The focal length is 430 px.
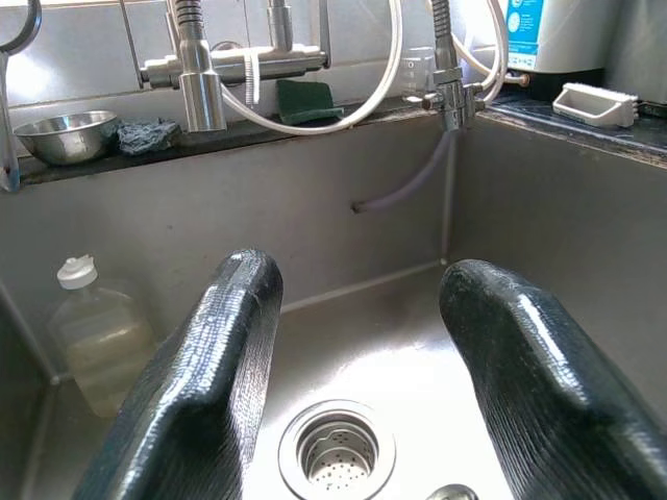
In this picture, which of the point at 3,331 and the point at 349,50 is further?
the point at 349,50

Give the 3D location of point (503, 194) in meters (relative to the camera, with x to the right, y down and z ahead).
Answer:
(0.190, -0.064, 0.468)

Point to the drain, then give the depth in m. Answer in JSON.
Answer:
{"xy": [338, 448], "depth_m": 0.408}

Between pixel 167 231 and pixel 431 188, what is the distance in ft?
1.08

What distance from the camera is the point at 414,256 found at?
59.9 centimetres

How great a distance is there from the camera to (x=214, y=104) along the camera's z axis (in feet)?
0.80

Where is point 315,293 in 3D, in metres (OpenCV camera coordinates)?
(-0.026, 0.056, 0.560)

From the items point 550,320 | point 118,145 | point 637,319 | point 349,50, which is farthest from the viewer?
point 349,50

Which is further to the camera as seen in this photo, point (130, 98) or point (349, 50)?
point (349, 50)

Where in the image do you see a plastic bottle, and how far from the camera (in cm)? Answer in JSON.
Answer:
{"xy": [93, 333], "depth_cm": 38.0}

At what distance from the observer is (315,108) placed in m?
0.47

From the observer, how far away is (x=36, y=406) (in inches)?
16.14

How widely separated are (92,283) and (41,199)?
3.75 inches

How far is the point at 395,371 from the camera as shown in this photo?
471mm

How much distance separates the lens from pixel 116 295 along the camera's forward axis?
38.6cm

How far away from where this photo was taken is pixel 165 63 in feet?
1.27

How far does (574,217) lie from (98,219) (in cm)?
45.5

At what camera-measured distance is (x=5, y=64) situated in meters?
0.35

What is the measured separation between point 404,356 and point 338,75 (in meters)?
0.34
